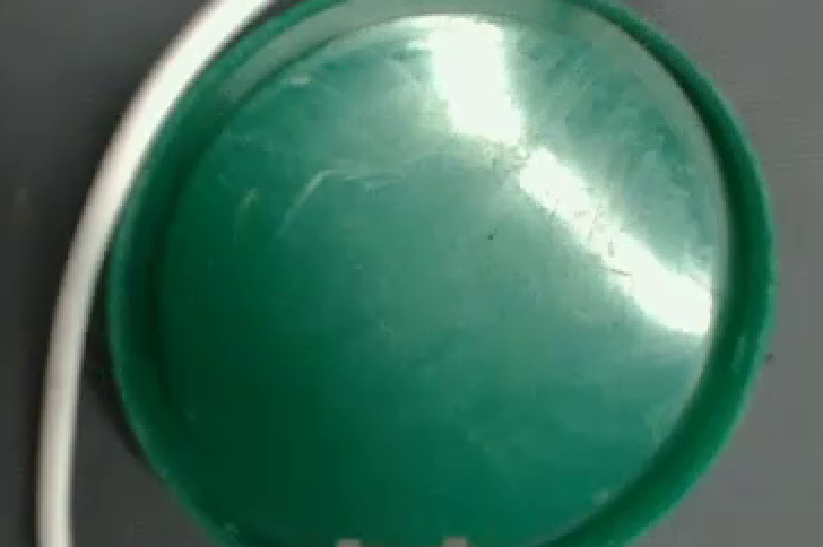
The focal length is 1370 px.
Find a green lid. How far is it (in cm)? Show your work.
Position in the image: (439, 263)
Edge pixels: (107, 261), (776, 276)
Span in pixels = √((776 − 107)² + (276 − 261)²) = 669 px
True span ≈ 9.2 cm
Depth = focal length × true span / span in pixels = 1370 × 9.2 / 669 = 18.8 cm
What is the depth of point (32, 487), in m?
0.194
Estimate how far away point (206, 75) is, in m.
0.178
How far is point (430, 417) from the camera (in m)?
0.193
